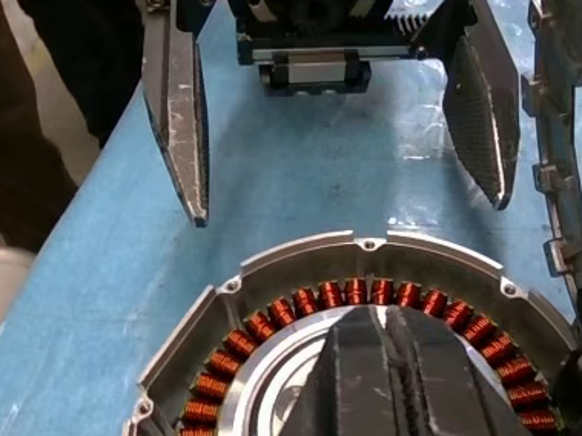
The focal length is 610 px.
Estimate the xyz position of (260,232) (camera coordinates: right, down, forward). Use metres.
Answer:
(-0.010, 0.005, 0.200)

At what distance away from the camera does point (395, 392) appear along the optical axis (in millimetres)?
73

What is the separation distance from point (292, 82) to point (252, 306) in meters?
0.109

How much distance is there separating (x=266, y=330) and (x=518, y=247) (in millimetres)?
91

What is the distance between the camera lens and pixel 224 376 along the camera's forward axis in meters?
0.127

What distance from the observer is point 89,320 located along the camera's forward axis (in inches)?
7.26

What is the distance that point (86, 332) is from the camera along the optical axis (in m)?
0.181

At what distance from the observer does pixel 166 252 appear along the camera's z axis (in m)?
0.199

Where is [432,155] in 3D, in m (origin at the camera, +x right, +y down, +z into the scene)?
(0.050, -0.022, 0.216)

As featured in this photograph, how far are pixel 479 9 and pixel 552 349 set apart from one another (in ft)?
0.355

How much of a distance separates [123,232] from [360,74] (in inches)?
3.94

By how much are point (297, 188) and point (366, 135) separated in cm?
3.5

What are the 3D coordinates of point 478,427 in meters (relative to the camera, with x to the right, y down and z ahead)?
(0.021, 0.024, 0.066)

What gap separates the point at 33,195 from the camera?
955 mm

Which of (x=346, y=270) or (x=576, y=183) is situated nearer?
(x=576, y=183)

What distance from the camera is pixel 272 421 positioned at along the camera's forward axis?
11.8 centimetres

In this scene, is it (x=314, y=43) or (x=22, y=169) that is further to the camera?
(x=22, y=169)

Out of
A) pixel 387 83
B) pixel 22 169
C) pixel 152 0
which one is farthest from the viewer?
pixel 22 169

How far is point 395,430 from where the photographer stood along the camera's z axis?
6.5cm

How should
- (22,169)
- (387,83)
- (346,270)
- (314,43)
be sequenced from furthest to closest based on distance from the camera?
(22,169) > (387,83) > (314,43) > (346,270)

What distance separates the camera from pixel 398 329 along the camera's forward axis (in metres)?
0.093

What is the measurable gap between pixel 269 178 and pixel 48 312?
0.085 metres
